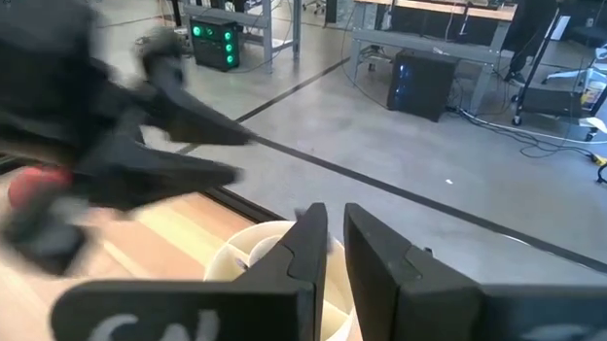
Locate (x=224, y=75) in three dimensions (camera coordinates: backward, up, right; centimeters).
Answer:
(-339.1, 102.5, -85.1)

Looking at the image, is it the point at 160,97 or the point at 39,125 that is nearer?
the point at 39,125

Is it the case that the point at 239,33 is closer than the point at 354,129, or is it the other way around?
the point at 354,129

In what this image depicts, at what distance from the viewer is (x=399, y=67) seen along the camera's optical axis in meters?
2.61

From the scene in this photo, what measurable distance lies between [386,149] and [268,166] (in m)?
0.87

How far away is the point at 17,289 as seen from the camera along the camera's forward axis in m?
0.39

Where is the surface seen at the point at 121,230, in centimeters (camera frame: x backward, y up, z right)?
(-46.6, -8.9, -26.9)

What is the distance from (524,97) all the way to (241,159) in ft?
7.76

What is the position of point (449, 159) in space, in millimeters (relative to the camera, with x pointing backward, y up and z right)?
(-2206, 76, 1031)

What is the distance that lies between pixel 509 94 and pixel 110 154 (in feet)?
10.87

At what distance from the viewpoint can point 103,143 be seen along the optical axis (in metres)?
0.18

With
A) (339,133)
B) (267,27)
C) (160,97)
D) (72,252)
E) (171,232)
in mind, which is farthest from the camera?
(267,27)

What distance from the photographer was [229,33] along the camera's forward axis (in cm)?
332.6

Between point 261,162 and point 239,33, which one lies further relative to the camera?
point 239,33

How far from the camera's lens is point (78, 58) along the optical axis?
17.6 cm

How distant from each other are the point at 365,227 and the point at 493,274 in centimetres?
169.3

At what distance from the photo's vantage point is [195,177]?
0.19 metres

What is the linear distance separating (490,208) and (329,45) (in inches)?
129.05

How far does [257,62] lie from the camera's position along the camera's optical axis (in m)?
3.73

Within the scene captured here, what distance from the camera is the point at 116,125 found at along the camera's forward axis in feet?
0.67

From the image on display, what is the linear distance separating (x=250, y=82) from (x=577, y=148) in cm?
288.1

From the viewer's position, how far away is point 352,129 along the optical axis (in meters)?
2.51

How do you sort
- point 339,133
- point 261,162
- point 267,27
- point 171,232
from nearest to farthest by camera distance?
point 171,232
point 261,162
point 339,133
point 267,27
